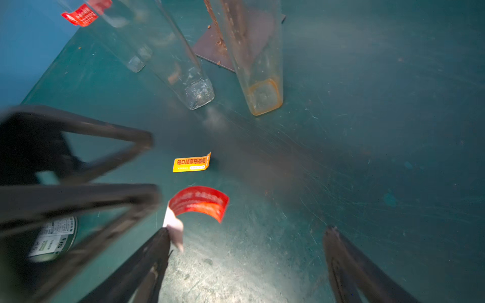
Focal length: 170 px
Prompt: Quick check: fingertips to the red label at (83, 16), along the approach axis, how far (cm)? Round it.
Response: 26 centimetres

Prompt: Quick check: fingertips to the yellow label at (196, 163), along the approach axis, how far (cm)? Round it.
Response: 16 centimetres

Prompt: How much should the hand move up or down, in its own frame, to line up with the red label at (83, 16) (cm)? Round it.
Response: 14 centimetres up

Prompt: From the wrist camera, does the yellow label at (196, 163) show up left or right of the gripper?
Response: Left

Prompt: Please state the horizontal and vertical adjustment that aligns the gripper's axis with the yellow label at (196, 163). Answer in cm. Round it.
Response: 8 centimetres to the left, then 6 centimetres down

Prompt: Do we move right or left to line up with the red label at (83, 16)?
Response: Left

